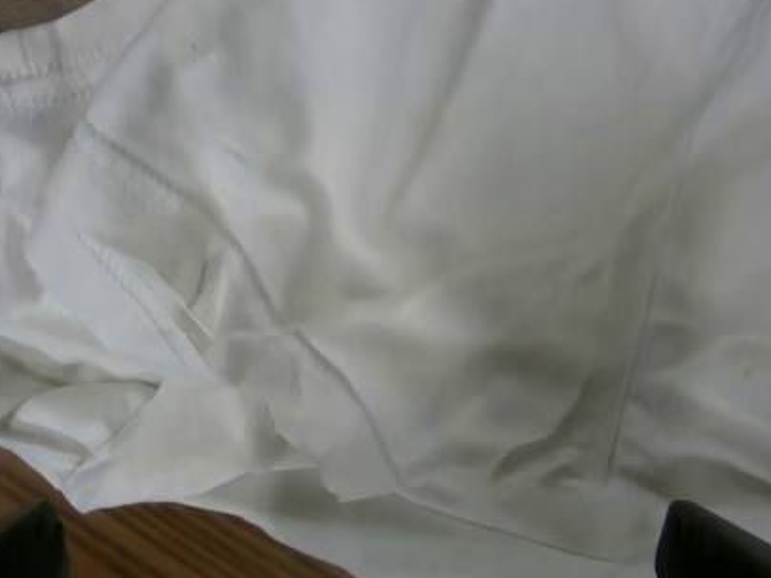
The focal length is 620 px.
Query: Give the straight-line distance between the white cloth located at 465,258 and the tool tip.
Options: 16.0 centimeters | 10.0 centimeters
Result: 10.0 centimeters
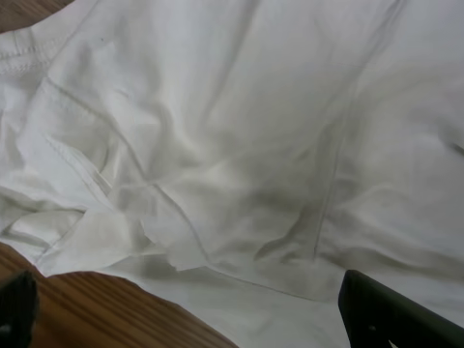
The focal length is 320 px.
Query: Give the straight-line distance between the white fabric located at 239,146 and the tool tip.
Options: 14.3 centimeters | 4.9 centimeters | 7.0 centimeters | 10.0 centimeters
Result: 10.0 centimeters
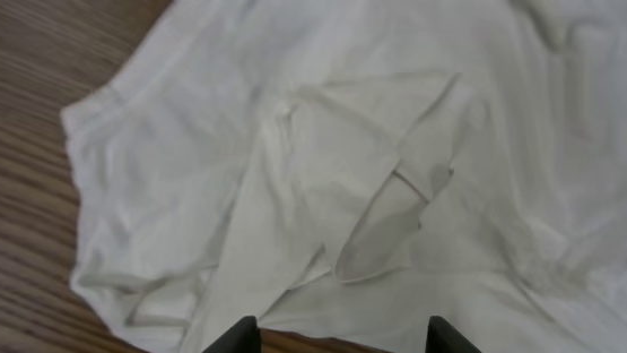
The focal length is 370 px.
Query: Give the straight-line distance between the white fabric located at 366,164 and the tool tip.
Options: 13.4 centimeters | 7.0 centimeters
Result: 13.4 centimeters
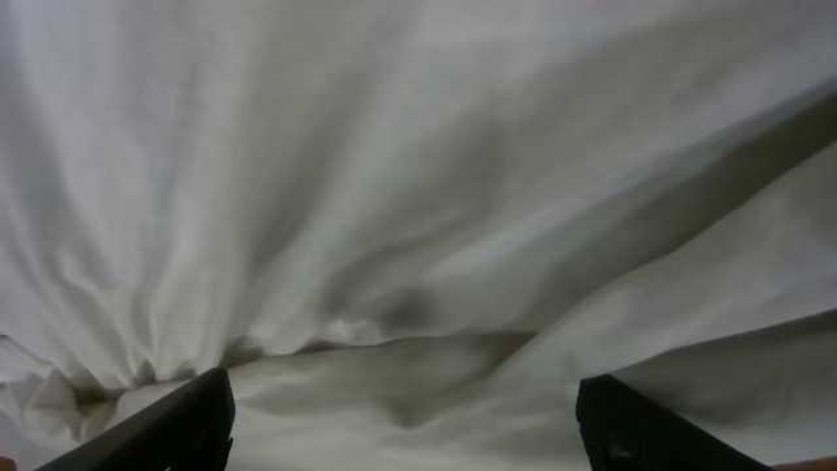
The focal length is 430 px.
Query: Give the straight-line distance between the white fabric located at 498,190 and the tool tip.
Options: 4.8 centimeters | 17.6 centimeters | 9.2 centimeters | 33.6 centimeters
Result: 4.8 centimeters
